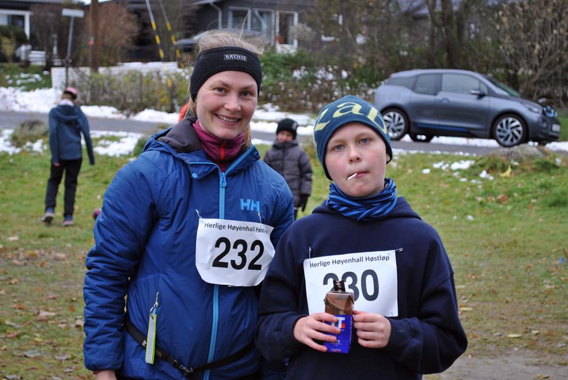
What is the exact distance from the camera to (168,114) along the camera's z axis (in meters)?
24.8

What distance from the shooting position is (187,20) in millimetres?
46000

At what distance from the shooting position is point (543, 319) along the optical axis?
6828 mm

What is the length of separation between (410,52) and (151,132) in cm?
1137

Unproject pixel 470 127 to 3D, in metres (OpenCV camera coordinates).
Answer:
(4.52, -1.52, 17.94)

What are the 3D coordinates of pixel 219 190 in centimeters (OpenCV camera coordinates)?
(-24, 0, 276)

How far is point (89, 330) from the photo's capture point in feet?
8.66

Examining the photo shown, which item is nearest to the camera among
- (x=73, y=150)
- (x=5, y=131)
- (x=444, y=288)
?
(x=444, y=288)

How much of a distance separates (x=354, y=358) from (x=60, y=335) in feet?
15.1

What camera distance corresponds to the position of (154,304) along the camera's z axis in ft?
8.68

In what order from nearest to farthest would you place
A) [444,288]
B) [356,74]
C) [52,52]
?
[444,288] → [356,74] → [52,52]

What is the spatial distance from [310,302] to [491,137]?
52.5 feet

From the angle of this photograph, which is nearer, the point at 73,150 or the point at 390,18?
the point at 73,150

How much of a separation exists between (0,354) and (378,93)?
1448 centimetres

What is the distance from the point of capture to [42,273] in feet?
28.1

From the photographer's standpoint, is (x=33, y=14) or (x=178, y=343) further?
(x=33, y=14)

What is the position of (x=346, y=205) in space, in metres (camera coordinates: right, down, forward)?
(0.21, 0.05, 2.53)

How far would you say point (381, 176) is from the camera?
253cm

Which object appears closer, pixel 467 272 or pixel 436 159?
pixel 467 272

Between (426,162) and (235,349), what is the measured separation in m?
12.4

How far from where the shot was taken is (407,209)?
2.55 meters

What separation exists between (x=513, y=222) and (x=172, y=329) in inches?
362

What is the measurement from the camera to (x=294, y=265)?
2.59 meters
